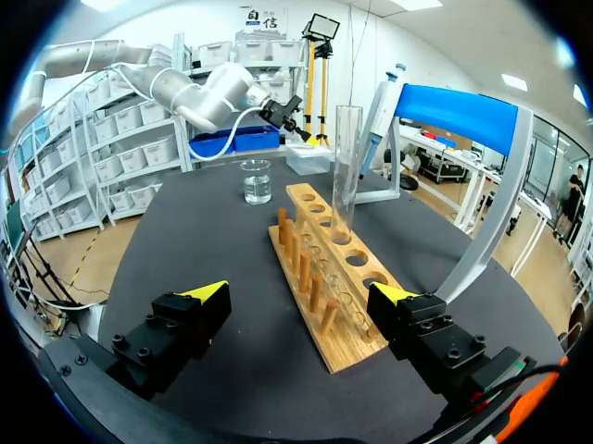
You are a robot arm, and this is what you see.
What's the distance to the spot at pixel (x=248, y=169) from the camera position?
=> I'd estimate 14.8 in.
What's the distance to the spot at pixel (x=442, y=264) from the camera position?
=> I'd estimate 10.2 in.
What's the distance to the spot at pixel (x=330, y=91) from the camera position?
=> I'd estimate 82.2 in.
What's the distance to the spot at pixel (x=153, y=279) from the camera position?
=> I'd estimate 8.9 in.
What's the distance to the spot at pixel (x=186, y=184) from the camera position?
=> I'd estimate 20.5 in.
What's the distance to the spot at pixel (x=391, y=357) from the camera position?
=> I'd estimate 5.9 in.
